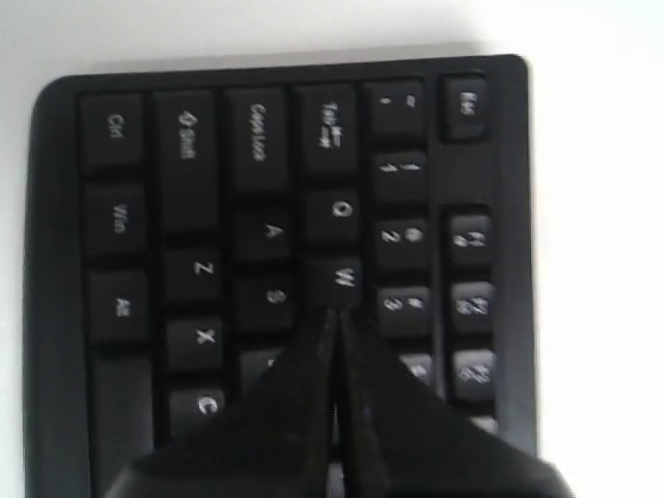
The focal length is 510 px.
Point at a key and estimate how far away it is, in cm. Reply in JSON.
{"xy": [185, 113], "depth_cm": 13.8}
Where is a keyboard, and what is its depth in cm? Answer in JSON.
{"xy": [209, 206], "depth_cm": 13.8}
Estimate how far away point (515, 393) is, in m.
0.146
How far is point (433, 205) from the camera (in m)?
0.143
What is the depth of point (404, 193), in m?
0.141
